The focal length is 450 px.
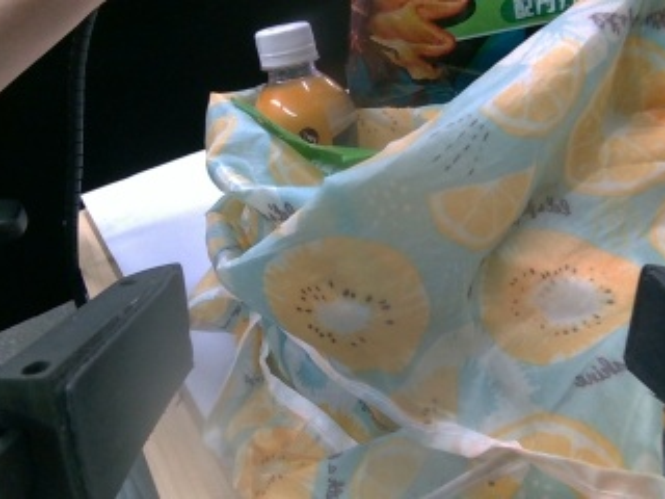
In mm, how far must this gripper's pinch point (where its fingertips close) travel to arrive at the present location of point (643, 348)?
53

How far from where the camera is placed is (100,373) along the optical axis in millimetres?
63

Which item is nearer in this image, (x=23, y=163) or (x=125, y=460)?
(x=125, y=460)

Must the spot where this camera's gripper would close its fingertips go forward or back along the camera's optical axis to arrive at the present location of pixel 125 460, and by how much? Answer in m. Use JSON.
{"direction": "back", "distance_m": 0.043}

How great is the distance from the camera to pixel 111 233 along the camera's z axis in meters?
0.49

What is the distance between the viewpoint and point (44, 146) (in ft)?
4.05

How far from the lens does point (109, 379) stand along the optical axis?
0.213ft

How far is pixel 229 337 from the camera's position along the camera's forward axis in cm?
30.5

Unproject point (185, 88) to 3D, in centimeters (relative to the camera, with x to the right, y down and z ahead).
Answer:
(-42.4, -47.1, 134.8)

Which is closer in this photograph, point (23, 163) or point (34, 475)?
point (34, 475)

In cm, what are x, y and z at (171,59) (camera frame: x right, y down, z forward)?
(-45.0, -53.6, 130.1)

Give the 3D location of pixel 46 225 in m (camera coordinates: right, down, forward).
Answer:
(-0.804, -0.068, 1.329)

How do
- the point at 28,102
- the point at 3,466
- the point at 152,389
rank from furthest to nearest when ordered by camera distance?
the point at 28,102 → the point at 152,389 → the point at 3,466

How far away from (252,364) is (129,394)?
177 mm

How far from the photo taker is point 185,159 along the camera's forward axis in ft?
2.12

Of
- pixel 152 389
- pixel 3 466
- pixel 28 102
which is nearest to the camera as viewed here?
pixel 3 466

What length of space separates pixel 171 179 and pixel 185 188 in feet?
0.15

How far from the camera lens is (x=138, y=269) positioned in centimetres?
41.3

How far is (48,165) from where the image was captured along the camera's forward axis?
49.47 inches

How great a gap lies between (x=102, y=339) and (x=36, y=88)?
137.6 cm

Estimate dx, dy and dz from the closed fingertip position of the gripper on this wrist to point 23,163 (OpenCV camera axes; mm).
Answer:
(-816, -233, 1114)

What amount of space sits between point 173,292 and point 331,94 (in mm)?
183

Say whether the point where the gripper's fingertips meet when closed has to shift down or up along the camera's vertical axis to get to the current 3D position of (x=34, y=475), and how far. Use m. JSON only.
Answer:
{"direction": "down", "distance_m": 0.019}

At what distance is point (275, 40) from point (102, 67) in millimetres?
1207

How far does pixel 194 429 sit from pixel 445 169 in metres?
0.21

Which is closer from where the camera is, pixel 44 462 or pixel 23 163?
pixel 44 462

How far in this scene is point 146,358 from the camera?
0.246 feet
